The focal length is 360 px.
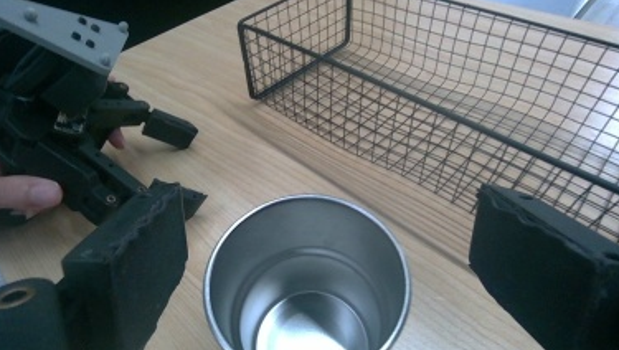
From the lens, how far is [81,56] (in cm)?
17.8

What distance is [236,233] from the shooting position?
15.6 centimetres

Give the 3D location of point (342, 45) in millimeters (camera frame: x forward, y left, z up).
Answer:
(411, -37, 147)

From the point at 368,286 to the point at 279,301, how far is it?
0.056 meters

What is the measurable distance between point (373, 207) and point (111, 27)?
20.9 centimetres

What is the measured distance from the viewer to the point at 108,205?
0.200 metres

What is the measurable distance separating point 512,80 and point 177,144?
322 mm

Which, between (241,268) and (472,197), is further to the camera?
(472,197)

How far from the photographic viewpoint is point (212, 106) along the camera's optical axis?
0.354 m

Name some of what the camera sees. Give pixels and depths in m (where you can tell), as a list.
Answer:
- shiny round steel cup [306, 289]: 0.208 m
- black wire-mesh basket [474, 89]

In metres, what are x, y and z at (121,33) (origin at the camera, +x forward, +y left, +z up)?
(0.220, 0.118, 0.088)

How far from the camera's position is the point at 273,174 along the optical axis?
286 millimetres

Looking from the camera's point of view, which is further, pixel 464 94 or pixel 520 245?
pixel 464 94

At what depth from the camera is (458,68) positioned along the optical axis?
0.376 m

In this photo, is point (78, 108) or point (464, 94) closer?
point (78, 108)

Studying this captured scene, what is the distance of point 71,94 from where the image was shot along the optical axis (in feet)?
0.640

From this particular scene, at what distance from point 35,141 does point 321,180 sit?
18.4 cm

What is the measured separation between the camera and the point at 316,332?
7.72 inches
